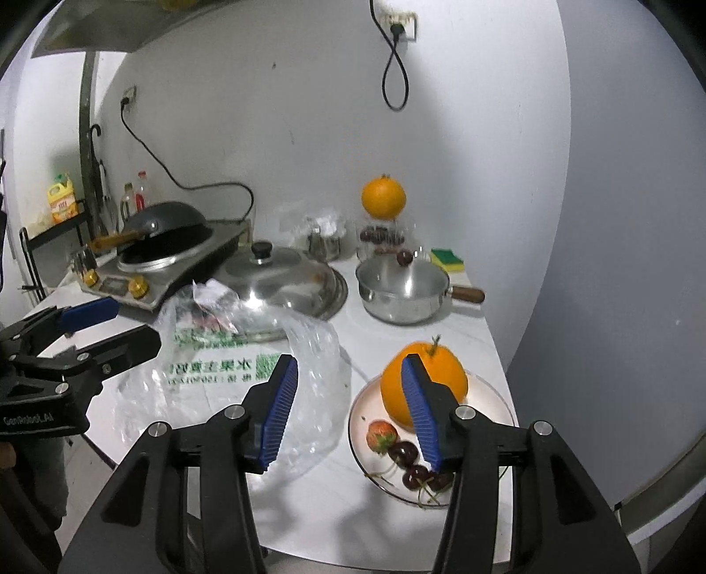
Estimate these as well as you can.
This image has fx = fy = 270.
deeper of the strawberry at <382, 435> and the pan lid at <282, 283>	The pan lid.
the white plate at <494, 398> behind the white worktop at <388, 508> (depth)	0.077m.
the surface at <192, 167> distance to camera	0.711m.
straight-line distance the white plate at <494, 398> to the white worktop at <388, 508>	0.175m.
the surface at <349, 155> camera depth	0.635m.
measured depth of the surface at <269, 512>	0.185m.
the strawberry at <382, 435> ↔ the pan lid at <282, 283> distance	0.318m.
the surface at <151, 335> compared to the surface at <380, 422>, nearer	The surface at <151, 335>.
